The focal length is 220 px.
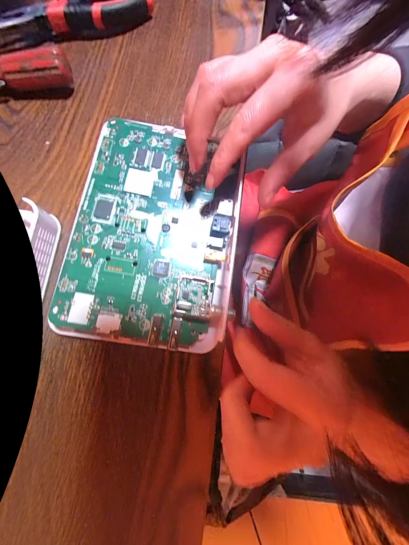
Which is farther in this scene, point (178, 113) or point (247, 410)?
point (178, 113)

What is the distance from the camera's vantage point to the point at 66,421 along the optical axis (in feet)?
0.475

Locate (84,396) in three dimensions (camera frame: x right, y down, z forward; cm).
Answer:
(-8.0, 8.3, 14.9)

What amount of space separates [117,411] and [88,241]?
4.60 inches

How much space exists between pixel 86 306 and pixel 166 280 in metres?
0.055

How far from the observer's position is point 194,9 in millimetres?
229

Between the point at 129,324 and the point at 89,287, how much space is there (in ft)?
0.122

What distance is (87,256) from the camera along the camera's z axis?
0.155m

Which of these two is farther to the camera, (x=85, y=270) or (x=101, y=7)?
(x=101, y=7)

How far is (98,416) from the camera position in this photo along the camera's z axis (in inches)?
5.74

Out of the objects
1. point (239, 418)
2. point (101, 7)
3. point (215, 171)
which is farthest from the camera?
point (101, 7)

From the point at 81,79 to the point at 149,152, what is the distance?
0.108m

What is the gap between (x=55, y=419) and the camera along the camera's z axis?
0.145 m

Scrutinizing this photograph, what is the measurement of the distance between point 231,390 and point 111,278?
0.105m

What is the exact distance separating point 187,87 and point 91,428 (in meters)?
0.291

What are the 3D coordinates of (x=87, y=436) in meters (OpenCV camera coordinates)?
(-0.074, 0.105, 0.142)

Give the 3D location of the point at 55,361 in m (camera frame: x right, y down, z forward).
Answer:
(-0.102, 0.061, 0.153)

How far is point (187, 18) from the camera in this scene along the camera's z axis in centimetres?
22.5

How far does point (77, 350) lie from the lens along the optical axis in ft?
0.508

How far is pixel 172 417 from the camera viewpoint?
0.148 m

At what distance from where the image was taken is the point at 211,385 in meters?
0.157

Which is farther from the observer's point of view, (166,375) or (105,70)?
(105,70)

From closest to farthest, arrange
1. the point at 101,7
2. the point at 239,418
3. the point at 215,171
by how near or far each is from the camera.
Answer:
the point at 239,418 < the point at 215,171 < the point at 101,7
